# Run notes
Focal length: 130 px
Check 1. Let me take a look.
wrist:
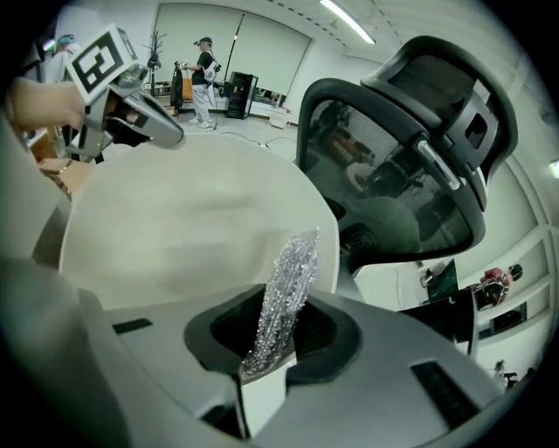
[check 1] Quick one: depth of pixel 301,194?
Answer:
Approx. 197 mm.
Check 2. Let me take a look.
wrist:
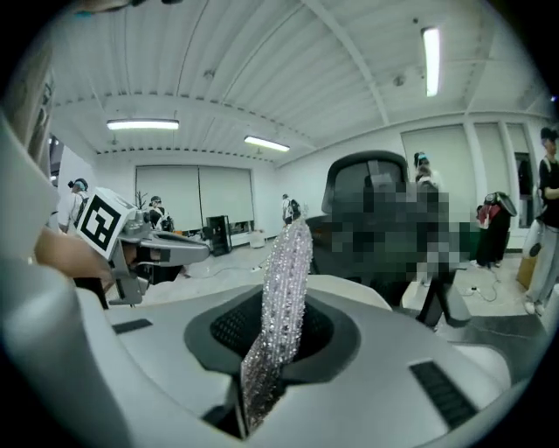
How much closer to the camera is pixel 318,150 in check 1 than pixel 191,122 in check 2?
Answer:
1615 mm.
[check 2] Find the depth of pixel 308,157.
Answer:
Approx. 3878 mm.
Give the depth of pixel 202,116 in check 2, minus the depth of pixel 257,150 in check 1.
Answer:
1632 mm.
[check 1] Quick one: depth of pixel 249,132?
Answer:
Approx. 2291 mm.
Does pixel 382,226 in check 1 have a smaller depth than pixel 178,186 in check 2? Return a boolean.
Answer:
True
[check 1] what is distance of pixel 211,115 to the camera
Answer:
Approx. 2414 mm.
